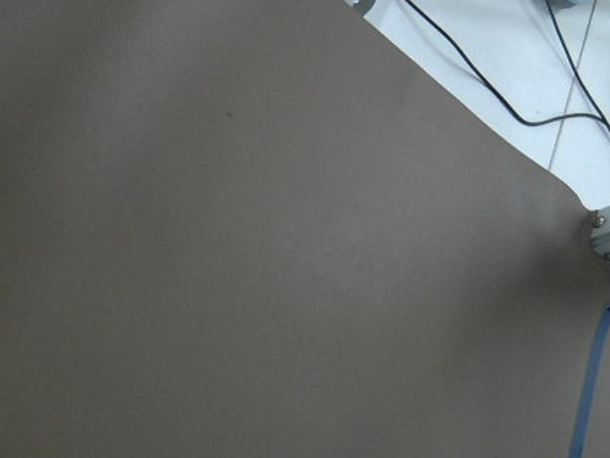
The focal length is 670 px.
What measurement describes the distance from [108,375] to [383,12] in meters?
0.413

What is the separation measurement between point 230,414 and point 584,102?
549 millimetres

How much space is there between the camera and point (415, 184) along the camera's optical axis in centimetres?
38.7

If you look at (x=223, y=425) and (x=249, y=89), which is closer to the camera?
(x=223, y=425)

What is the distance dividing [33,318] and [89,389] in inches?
1.40

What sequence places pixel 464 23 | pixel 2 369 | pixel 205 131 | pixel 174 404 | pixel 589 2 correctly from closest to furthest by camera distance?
pixel 2 369 < pixel 174 404 < pixel 205 131 < pixel 464 23 < pixel 589 2

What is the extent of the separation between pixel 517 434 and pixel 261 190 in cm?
19.9

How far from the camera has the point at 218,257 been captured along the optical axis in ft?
1.025

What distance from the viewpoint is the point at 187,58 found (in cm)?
33.6

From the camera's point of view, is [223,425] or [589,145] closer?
[223,425]

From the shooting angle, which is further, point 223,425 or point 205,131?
point 205,131

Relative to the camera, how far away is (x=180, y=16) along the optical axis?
34.1 cm

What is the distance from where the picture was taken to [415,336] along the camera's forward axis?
354 millimetres

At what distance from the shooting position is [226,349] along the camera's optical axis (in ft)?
0.985

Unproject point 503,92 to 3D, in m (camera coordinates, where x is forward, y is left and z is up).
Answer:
(0.621, -0.186, 0.128)

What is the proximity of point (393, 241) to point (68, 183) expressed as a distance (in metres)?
0.170

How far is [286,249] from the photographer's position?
33.1 cm

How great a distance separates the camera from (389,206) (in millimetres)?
372

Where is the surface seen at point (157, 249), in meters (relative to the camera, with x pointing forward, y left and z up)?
(0.299, 0.065, -0.009)

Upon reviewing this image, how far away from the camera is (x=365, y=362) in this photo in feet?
1.094

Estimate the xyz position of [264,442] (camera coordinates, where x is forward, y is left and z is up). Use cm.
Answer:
(29.6, 1.8, -9.5)

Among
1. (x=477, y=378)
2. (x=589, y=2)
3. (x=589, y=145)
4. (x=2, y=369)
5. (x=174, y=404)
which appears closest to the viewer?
(x=2, y=369)

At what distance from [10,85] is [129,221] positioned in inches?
2.92
